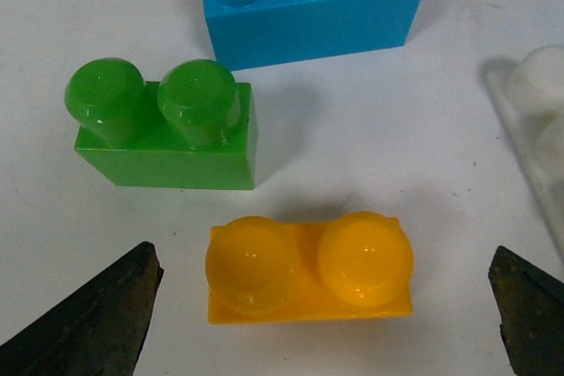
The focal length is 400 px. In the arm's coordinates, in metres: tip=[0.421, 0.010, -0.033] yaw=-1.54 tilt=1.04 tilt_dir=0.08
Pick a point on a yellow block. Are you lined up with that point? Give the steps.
Yellow block: at (308, 270)
Where the gripper would land, going straight down: (321, 268)
Gap right in the image ≈ -0.004 m
Gap up in the image ≈ 0.003 m
Image right, in the arm's axes = (cos(yaw), sin(yaw)) = (cos(-1.54), sin(-1.54)) = (0.031, -1.000)
Image up, in the arm's axes = (-sin(yaw), cos(yaw)) = (1.000, 0.031)
Move = gap right × image right + gap up × image up = -0.004 × (0.031, -1.000) + 0.003 × (1.000, 0.031) = (0.003, 0.004) m
Target = tip + move = (0.421, 0.010) + (0.003, 0.004) = (0.424, 0.014) m
Length of the move = √(0.003² + 0.004²) = 0.005 m
Lined up (within 0.02 m)? 0.005 < 0.02, so yes
